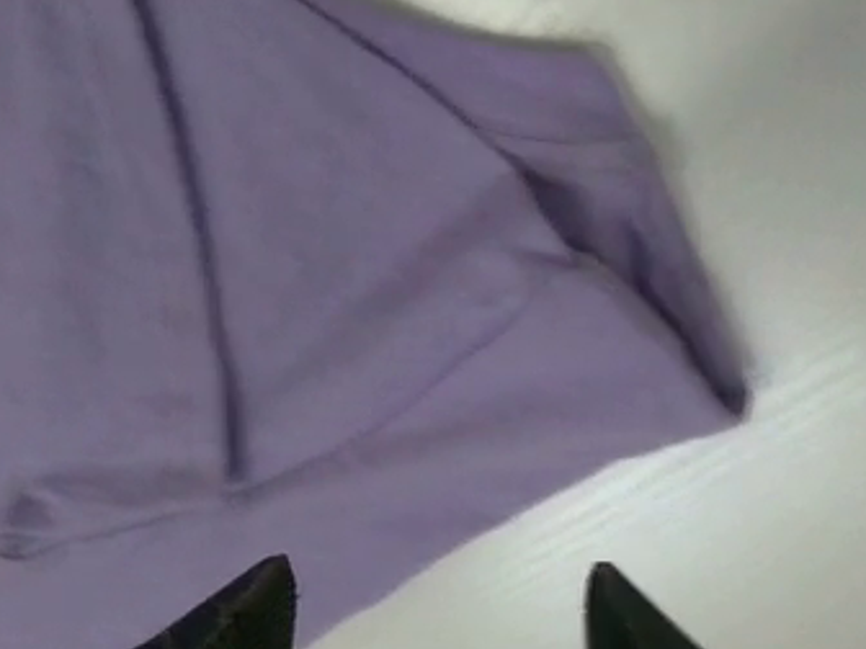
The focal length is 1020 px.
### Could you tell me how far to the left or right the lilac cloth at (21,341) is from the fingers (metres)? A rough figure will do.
left 0.13 metres

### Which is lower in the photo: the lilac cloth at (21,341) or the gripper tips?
the gripper tips

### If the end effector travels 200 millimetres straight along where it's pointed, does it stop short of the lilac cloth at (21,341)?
no

